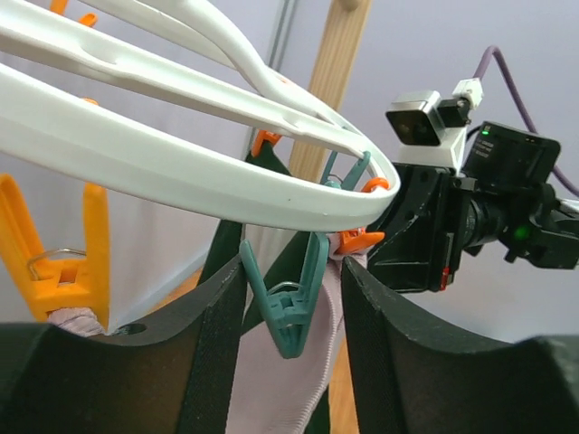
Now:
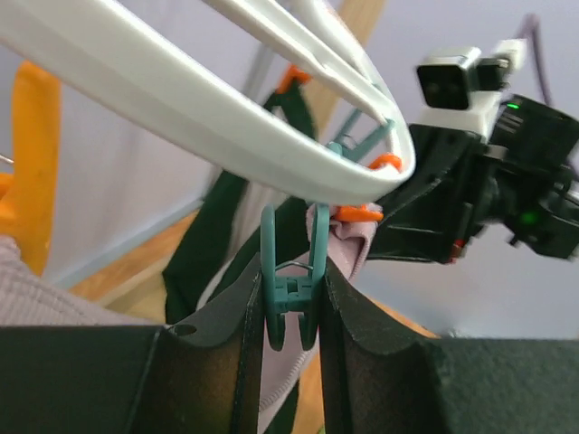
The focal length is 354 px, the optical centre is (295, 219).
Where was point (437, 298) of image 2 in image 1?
[469, 309]
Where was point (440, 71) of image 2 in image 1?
[406, 115]
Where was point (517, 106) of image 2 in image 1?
[487, 132]
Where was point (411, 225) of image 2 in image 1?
[398, 258]
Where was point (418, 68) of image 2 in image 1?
[387, 114]
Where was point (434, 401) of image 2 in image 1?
on the gripper
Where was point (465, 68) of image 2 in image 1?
[427, 111]
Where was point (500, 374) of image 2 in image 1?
on the gripper
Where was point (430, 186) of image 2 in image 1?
[408, 223]
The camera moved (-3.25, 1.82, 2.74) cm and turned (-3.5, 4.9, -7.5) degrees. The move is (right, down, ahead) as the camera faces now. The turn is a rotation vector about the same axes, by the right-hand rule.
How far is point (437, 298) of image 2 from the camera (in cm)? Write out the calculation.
Match in image 1: (469, 309)
Lens distortion: small
With the camera's turn undone = (469, 309) rotated by (3.5, -4.9, 7.5) degrees = (420, 302)
Shift in x = 420 - 437 = -17 px
Pixels from centre = 420 - 295 = 125 px
Depth = (focal length × move right - pixels from centre × move ahead) / shift = (354 × (-3.25) - 125 × 2.74) / (-17) = (-1150.5 - 342.5) / (-17) = -1493 / (-17) = 87.8 cm
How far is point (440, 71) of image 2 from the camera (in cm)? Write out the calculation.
Match in image 1: (406, 115)
Lens distortion: small
With the camera's turn undone = (406, 115) rotated by (3.5, -4.9, 7.5) degrees = (389, 107)
Shift in x = 389 - 440 = -51 px
Pixels from centre = 389 - 295 = 94 px
Depth = (focal length × move right - pixels from centre × move ahead) / shift = (354 × (-3.25) - 94 × 2.74) / (-51) = (-1150.5 - 257.56) / (-51) = -1408.06 / (-51) = 27.6 cm
